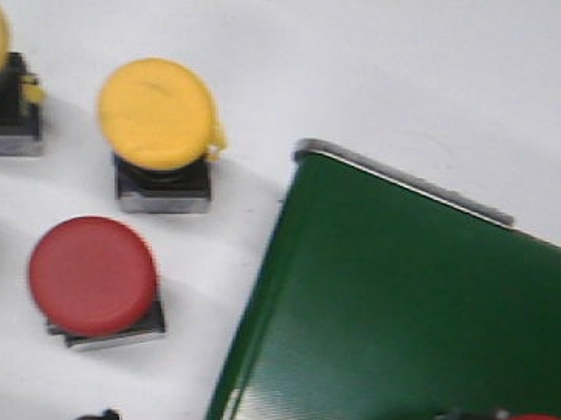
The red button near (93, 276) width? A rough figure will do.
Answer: 37 mm
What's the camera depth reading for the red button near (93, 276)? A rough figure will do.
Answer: 236 mm
